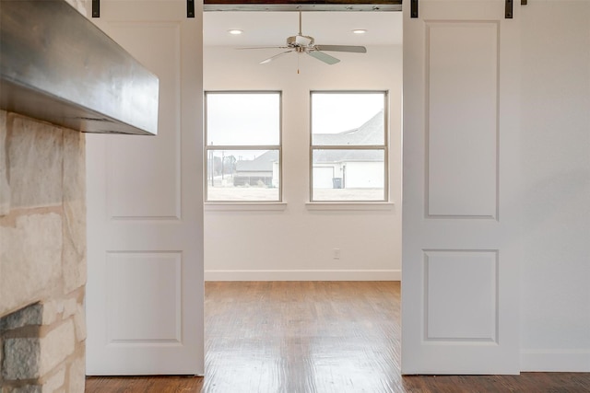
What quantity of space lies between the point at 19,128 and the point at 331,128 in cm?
466

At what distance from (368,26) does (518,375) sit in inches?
142

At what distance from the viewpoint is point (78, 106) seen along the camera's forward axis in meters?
0.94

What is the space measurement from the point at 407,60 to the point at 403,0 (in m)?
0.35

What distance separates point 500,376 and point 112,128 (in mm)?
2558

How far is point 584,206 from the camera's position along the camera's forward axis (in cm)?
281

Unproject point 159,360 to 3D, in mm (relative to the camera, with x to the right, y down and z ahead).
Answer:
(-806, 973, 2748)

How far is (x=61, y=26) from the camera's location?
0.87 meters

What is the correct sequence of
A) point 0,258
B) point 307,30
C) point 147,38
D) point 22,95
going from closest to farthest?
point 22,95
point 0,258
point 147,38
point 307,30

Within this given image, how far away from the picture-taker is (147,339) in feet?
9.00

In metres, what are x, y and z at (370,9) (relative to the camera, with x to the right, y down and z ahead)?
(0.47, -1.17, 2.91)

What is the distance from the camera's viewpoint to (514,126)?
2744 millimetres

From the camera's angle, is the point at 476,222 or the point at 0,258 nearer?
the point at 0,258

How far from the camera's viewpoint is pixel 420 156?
2.76m

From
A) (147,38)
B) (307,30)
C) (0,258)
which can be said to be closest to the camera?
(0,258)

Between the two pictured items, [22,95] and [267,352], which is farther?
[267,352]

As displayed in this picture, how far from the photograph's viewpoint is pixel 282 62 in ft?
18.0

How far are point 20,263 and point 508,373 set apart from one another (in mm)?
2684

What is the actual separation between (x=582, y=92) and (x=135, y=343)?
3077 mm

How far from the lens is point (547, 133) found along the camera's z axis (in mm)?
2811

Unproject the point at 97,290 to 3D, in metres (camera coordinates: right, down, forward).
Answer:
(-1.16, 0.55, 2.73)

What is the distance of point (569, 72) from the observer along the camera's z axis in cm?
281
